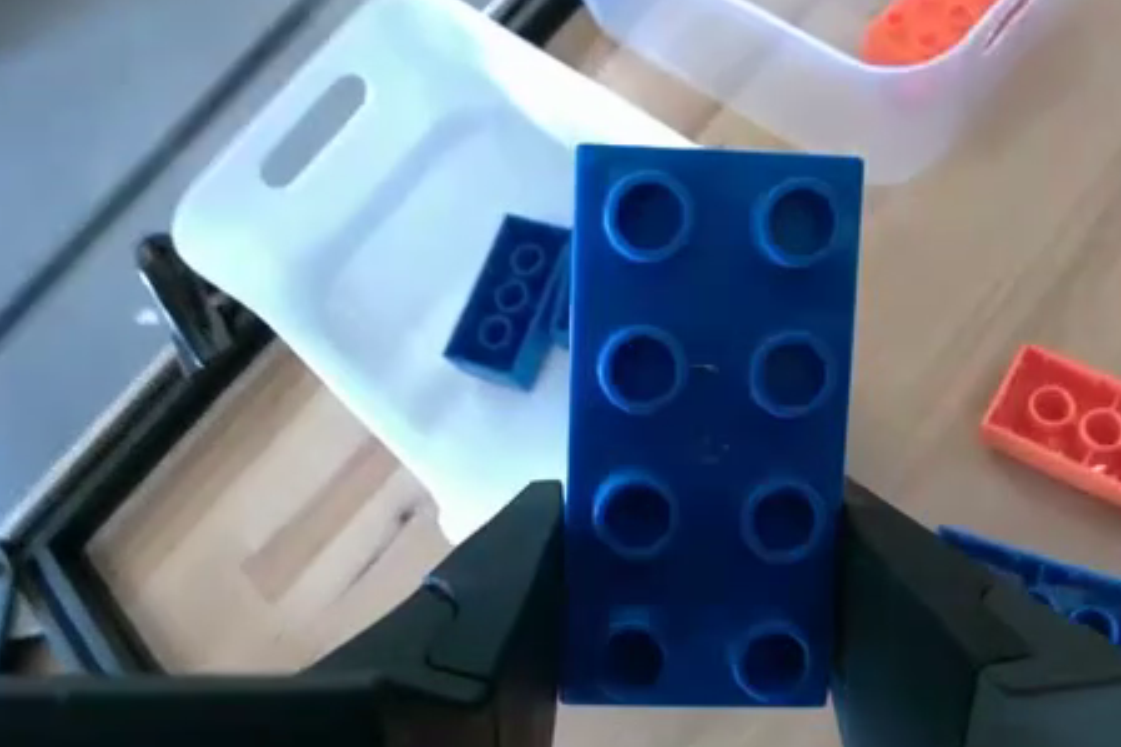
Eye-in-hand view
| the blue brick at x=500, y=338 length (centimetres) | 6.7 |
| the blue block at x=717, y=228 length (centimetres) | 6.0 |
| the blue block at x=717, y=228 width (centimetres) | 3.0 |
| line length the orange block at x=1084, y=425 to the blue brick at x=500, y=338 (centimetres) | 20.7 |
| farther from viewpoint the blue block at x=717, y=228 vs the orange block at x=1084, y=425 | orange block |
